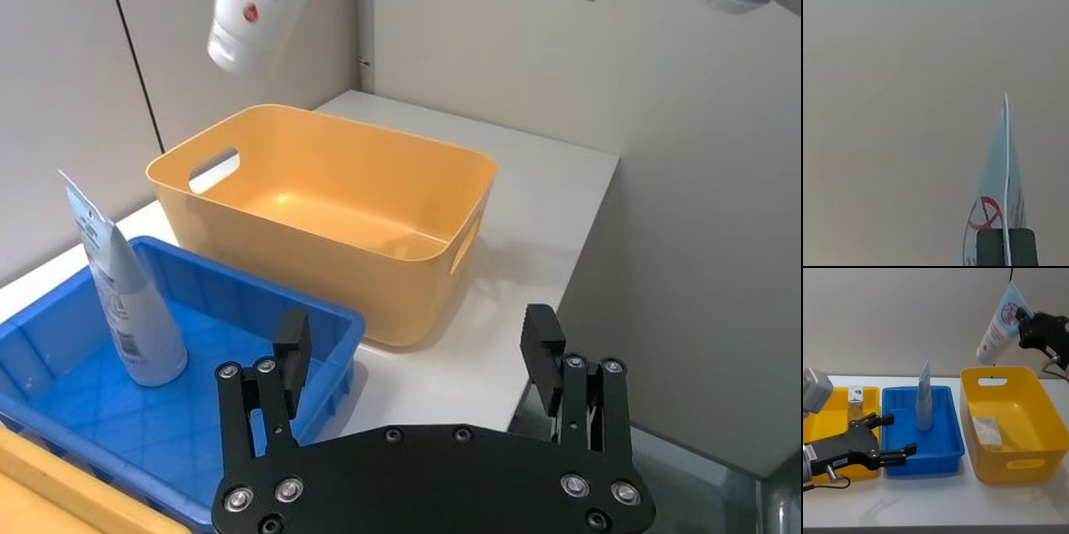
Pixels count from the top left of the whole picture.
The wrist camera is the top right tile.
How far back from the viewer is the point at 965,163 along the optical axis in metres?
0.489

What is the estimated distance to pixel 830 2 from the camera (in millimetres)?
520

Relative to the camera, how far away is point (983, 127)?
0.467 metres

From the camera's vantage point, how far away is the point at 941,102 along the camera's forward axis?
483mm

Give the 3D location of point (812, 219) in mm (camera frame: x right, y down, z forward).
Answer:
(-147, 104, 634)

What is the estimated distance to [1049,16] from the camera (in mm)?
416

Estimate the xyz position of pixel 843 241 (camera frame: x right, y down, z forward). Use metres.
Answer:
(-0.109, 0.129, 0.620)

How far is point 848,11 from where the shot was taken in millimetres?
511

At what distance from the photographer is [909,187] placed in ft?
1.758

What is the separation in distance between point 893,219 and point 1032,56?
24.1 cm

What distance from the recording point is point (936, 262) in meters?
0.554

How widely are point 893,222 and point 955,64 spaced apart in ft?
0.646

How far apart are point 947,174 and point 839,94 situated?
14.0 cm

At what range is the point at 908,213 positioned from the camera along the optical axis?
550mm

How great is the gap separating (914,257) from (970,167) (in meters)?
0.143

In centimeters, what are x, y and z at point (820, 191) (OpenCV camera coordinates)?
(-13.1, 6.8, 60.9)
